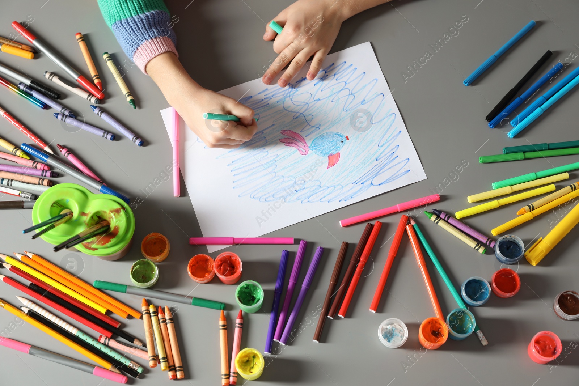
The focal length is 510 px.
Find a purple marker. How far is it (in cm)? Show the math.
Location: (276, 300)
Endpoints: (267, 352), (285, 250)
Size in pixels = √((285 − 267)² + (352 − 250)²) = 104 px
Physical size ≈ 12.5 cm
Depth = focal length × physical size ÷ size in pixels = 510 × 12.5 ÷ 104 = 61.3 cm
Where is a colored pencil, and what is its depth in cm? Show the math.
Location: (89, 287)
Endpoints: (24, 251), (139, 318)
Size in pixels = √((139 − 24)² + (318 − 251)²) = 133 px
Physical size ≈ 16.1 cm
Depth = focal length × physical size ÷ size in pixels = 510 × 16.1 ÷ 133 = 61.7 cm
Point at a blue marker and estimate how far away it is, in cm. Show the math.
Location: (72, 171)
Endpoints: (22, 144), (130, 201)
Size in pixels = √((130 − 22)² + (201 − 144)²) = 122 px
Physical size ≈ 15.9 cm
Depth = focal length × physical size ÷ size in pixels = 510 × 15.9 ÷ 122 = 66.5 cm
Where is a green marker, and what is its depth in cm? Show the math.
Location: (157, 295)
Endpoints: (92, 283), (224, 306)
Size in pixels = √((224 − 92)² + (306 − 283)²) = 134 px
Physical size ≈ 16.3 cm
Depth = focal length × physical size ÷ size in pixels = 510 × 16.3 ÷ 134 = 62.0 cm
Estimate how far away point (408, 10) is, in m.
0.758
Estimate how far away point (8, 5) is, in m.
0.751
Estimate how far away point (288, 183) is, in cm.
67.0
